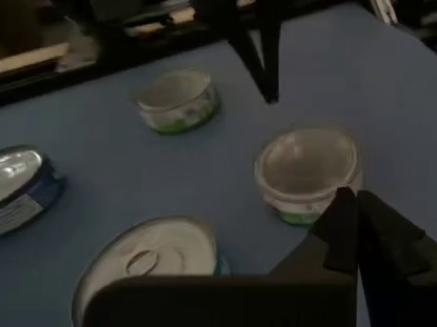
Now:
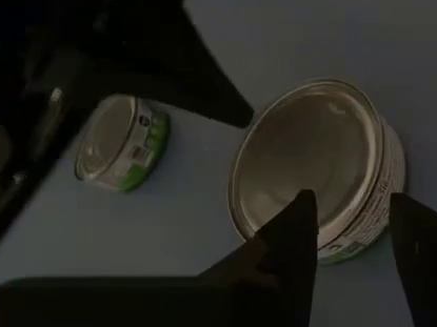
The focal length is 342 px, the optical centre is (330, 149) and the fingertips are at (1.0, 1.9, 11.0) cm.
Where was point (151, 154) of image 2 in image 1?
[197, 119]
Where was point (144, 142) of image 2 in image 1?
[199, 109]
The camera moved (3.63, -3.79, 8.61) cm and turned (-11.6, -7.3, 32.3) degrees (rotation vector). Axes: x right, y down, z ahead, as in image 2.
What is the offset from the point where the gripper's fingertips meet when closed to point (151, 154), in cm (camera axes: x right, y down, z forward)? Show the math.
Same point in image 1: (197, 119)
Lens distortion: small
With the camera's turn undone = (197, 119) rotated by (11.6, 7.3, -32.3) degrees = (227, 117)
Disparity in x = 227 − 151 = 76 px
Pixels from centre = 227 − 330 = -103 px
Depth = (focal length × move right − pixels from centre × move ahead) / disparity = (342 × 3.63 − (-103) × 8.61) / 76 = (1241.46 − (-886.83)) / 76 = 2128.29 / 76 = 28.0 cm
Right of the camera = (x − centre x) × depth / focal length = (151 − 330) × 28.0 / 342 = -14.7 cm
Down from the camera = (y − centre y) × depth / focal length = (154 − 149) × 28.0 / 342 = 0.4 cm
From the fingertips = (right, down, depth) − fingertips = (-14.7, 0.4, 28.0) − (1.0, 1.9, 11.0) = (-15.7, -1.5, 17.0) cm
Between the fingers? no
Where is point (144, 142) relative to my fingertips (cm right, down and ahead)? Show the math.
Same point in image 1: (199, 109)
Lens distortion: small
With the camera's turn undone = (199, 109) rotated by (11.6, 7.3, -32.3) degrees = (223, 108)
Disparity in x = 223 − 144 = 79 px
Pixels from centre = 223 − 330 = -107 px
Depth = (focal length × move right − pixels from centre × move ahead) / disparity = (342 × 3.63 − (-107) × 8.61) / 79 = (1241.46 − (-921.27)) / 79 = 2162.73 / 79 = 27.4 cm
Right of the camera ≈ -15.1 cm
Down from the camera ≈ -0.5 cm
From the fingertips = (right, down, depth) − fingertips = (-15.1, -0.5, 27.4) − (1.0, 1.9, 11.0) = (-16.1, -2.4, 16.4) cm
Between the fingers? no
